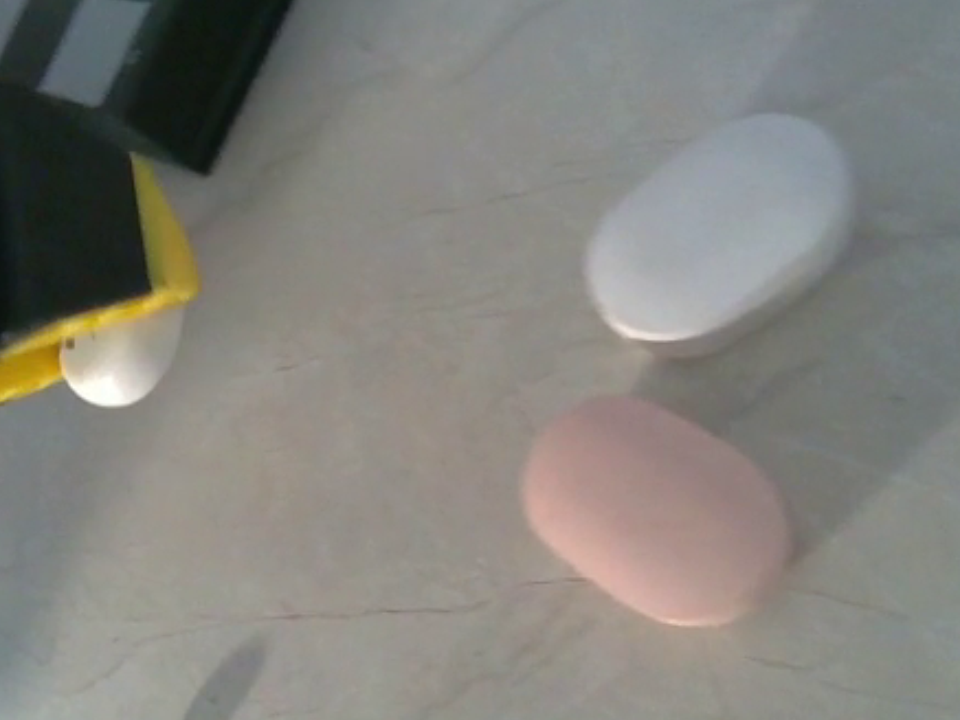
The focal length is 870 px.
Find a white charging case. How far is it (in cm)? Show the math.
Position in the image: (743, 220)
Edges: (668, 160), (779, 308)
Span in pixels = √((779 − 668)² + (308 − 160)²) = 185 px
True span ≈ 4.3 cm
Distance = focal length × true span ÷ span in pixels = 870 × 4.3 ÷ 185 = 20.2 cm
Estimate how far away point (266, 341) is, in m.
0.29
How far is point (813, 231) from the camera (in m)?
0.18
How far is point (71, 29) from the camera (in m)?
0.32
